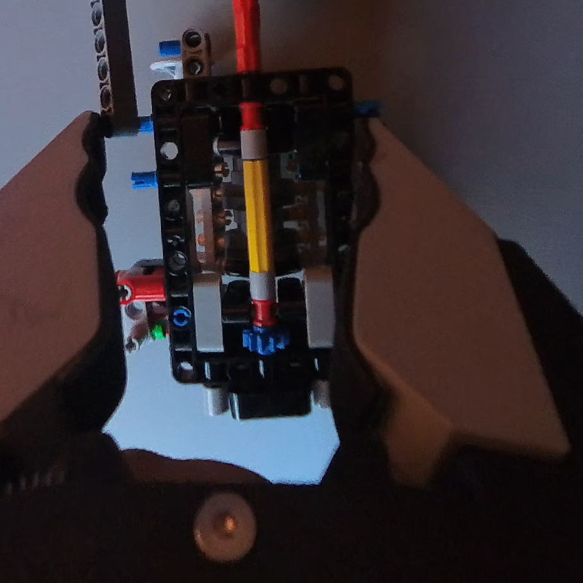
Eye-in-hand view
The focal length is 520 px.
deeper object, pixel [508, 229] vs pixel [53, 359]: Pixel [508, 229].
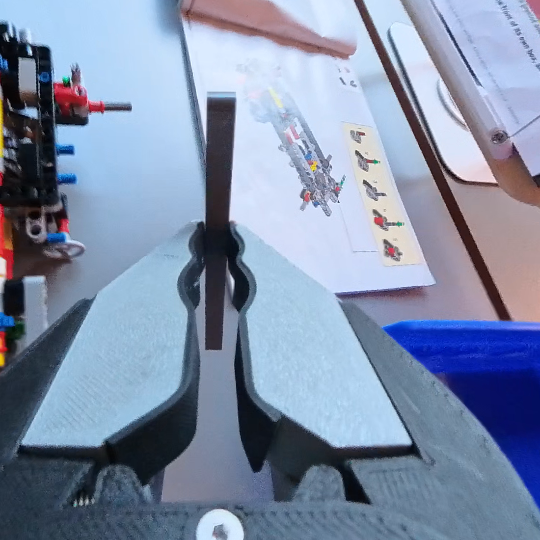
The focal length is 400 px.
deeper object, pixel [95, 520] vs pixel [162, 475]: Pixel [162, 475].
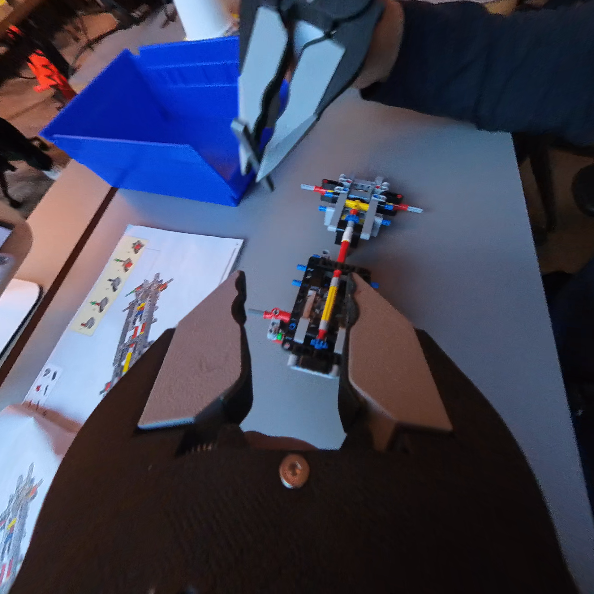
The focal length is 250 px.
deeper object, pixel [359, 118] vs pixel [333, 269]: Pixel [359, 118].
